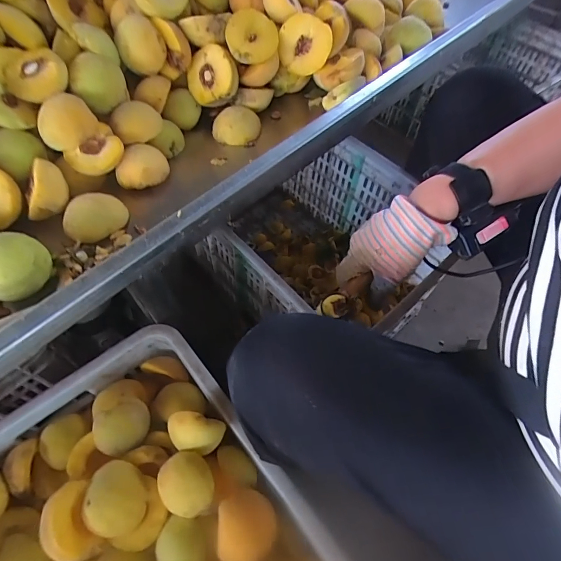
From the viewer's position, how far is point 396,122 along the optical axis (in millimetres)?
989

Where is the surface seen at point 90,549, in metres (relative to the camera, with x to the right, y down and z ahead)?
(-0.195, 0.275, 0.372)

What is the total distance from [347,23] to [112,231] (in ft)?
1.346

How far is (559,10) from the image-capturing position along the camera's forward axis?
1.220 meters

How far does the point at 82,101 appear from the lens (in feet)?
1.351

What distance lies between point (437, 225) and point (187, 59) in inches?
15.32

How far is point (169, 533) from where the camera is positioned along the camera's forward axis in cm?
37.1

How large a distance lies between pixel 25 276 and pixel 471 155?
462mm

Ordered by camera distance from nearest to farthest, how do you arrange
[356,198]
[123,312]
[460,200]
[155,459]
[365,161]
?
[460,200], [155,459], [123,312], [365,161], [356,198]

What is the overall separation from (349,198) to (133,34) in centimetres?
50.1

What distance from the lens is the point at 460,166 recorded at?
1.256ft

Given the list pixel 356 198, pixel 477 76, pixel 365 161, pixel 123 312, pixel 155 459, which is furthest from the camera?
pixel 356 198

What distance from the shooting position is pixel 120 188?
446 millimetres

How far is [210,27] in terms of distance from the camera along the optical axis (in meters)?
0.462

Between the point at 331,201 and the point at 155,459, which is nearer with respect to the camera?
the point at 155,459

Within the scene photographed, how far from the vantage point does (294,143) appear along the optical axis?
421mm

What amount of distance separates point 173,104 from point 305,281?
0.430m

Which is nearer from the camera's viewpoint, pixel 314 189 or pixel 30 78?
pixel 30 78

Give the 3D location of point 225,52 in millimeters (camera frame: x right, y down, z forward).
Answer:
(-71, -299, 475)

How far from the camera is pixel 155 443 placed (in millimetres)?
445

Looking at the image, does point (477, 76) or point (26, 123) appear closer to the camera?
point (26, 123)

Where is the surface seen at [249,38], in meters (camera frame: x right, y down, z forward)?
(-0.039, -0.310, 0.465)

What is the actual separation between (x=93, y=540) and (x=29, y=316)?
0.830 feet
